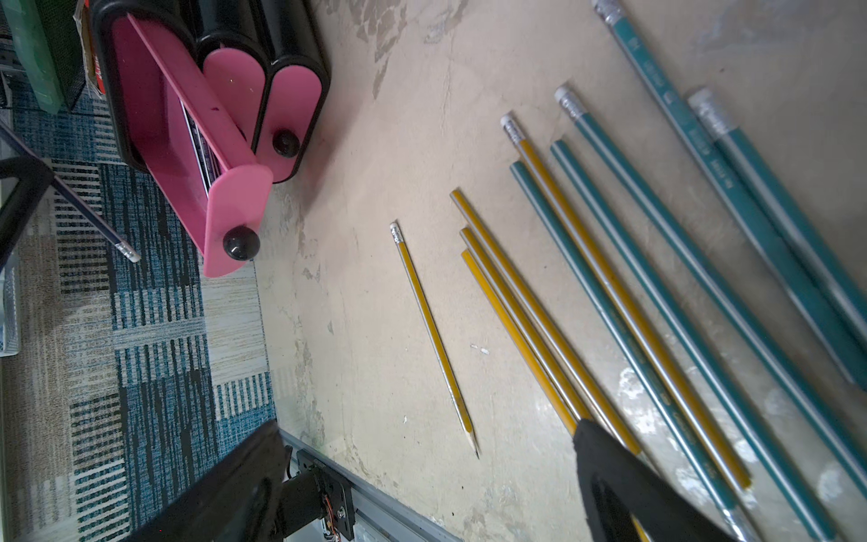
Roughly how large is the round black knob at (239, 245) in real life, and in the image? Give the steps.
True size ≈ 3.1 cm
Edges: (229, 256), (253, 231)
Apparent size = √((253 - 229)² + (256 - 231)²) = 35 px
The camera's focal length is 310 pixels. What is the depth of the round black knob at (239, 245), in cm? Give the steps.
Distance from the camera = focal length · true size / apparent size = 310 · 3.1 / 35 = 27.5 cm
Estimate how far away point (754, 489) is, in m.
0.118
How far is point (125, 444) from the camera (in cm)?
57.5
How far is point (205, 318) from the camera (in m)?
0.686
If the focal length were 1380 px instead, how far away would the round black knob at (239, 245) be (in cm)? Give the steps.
Distance from the camera = focal length · true size / apparent size = 1380 · 3.1 / 35 = 122.2 cm
